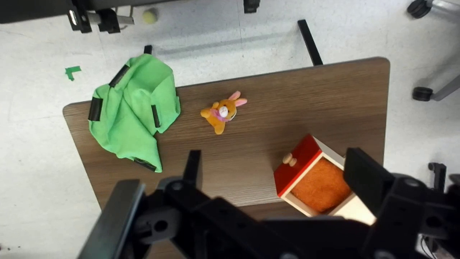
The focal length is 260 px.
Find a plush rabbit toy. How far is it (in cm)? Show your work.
Pixel: (219, 114)
Opposite edges: (209, 123), (240, 98)
Size in pixels = sqrt((240 - 209)^2 + (123 - 98)^2) = 40 px
Physical size ≈ 7.7 cm
Distance from the camera = focal length * physical size / size in pixels = 260 * 7.7 / 40 = 50.0 cm
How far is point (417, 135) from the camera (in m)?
1.287
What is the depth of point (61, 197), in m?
1.506
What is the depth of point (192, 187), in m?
0.110
